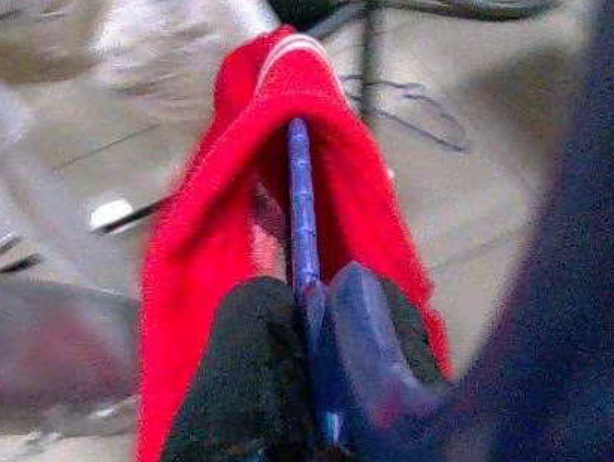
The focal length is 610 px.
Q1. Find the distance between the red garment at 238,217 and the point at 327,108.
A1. 1.2 inches.

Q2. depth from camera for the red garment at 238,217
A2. 5.1 inches.

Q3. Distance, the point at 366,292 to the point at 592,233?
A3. 1.0 inches.

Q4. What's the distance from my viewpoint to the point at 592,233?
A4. 2.5 inches.

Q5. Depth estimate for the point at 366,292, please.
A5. 2.9 inches.

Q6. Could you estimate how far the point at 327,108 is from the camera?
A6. 5.1 inches.

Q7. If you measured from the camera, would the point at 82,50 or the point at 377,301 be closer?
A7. The point at 377,301.

